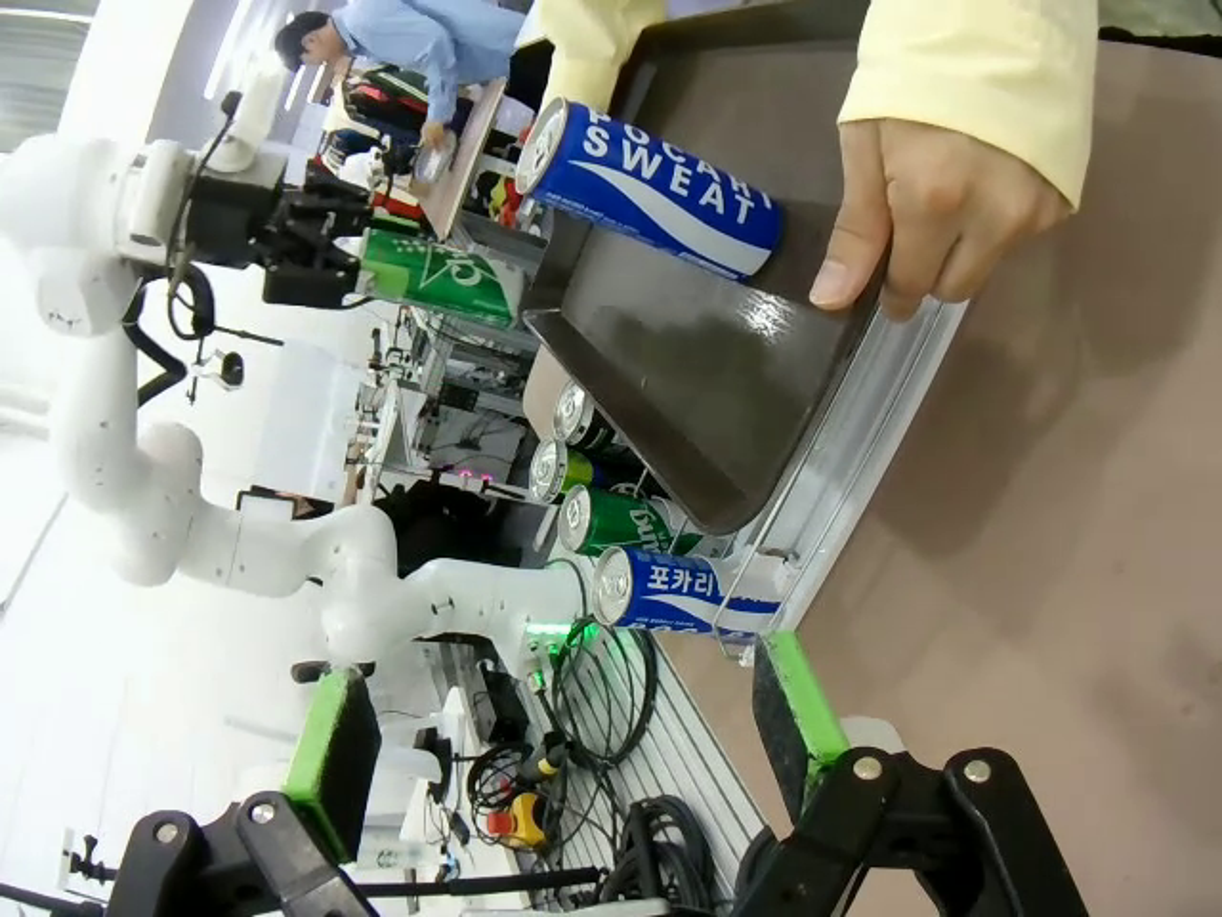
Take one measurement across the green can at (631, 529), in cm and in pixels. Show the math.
Actual size ≈ 10.9 cm
Endpoints: (559, 516), (698, 541)
Size in the image = √((698 - 559)² + (541 - 516)²) = 141 px
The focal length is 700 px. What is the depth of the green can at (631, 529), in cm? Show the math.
Depth = focal length × actual size / size in the image = 700 × 10.9 / 141 = 54.1 cm
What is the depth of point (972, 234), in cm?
22.9
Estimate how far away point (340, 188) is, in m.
0.483
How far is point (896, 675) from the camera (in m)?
0.400
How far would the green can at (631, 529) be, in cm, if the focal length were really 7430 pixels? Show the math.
Depth = focal length × actual size / size in the image = 7430 × 10.9 / 141 = 574.4 cm
